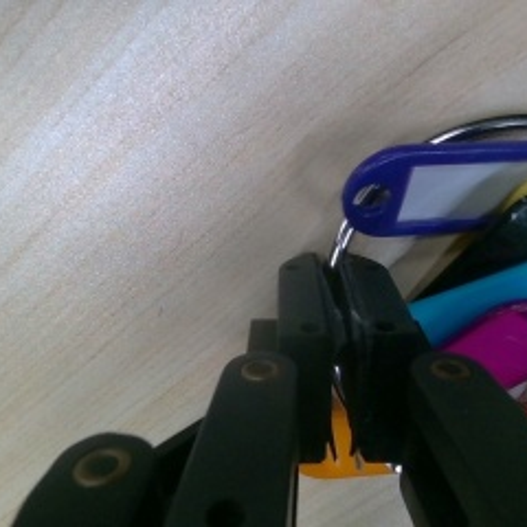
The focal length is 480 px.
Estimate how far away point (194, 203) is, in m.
0.10
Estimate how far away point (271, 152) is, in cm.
10.0
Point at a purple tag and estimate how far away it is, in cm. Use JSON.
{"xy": [455, 187], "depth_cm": 8.4}
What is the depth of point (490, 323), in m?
0.08
